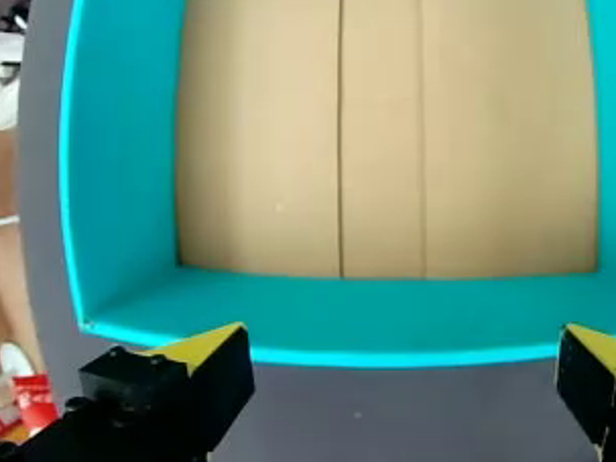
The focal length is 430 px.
Need depth of the spot at pixel (106,25) from the camera. Measure in mm. Digits only.
=> 249
Quick one: depth of the spot at pixel (600,424)? Measure in mm. Digits only.
=> 72
Could you estimate how far the spot at pixel (364,426) is from the camera? Measure in mm. Digits only.
=> 366
What depth does the camera see the spot at pixel (553,23) at? Measure in mm. Digits only.
=> 275
Depth reading at the spot at pixel (450,169)? Measure in mm. Digits only.
=> 312
What's the camera depth reading for the spot at pixel (104,86)? Measure in mm. Digits only.
=> 259
Could you estimate how far the spot at pixel (556,151) is from the camera? Measure in mm. Digits only.
=> 292
